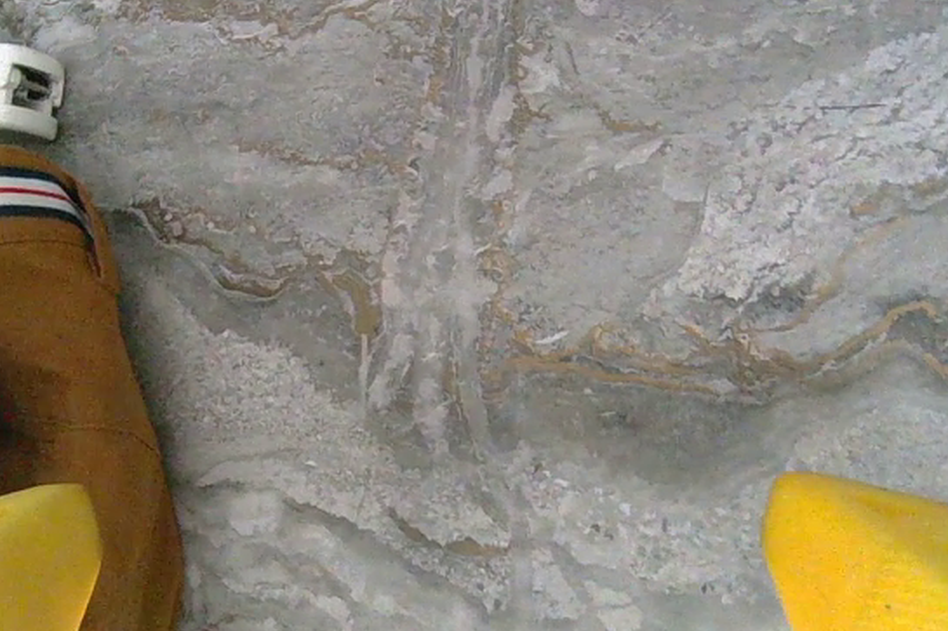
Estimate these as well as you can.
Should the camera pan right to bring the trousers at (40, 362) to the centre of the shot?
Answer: no
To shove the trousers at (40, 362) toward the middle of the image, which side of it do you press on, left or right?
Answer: left
